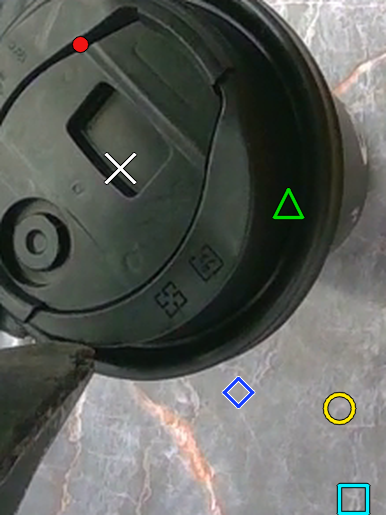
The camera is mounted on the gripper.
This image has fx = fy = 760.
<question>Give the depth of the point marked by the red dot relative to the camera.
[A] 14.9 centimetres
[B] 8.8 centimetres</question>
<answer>[A]</answer>
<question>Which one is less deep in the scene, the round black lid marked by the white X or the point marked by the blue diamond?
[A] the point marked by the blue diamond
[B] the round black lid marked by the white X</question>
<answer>[B]</answer>
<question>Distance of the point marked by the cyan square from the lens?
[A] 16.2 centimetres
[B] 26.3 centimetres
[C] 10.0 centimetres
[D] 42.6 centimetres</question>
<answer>[B]</answer>
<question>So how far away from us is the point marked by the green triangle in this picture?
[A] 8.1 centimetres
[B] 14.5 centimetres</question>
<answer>[B]</answer>
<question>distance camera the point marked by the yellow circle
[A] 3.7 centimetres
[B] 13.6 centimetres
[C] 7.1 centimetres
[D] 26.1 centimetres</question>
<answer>[D]</answer>
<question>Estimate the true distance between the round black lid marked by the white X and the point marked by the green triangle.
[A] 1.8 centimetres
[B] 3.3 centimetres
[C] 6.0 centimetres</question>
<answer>[B]</answer>
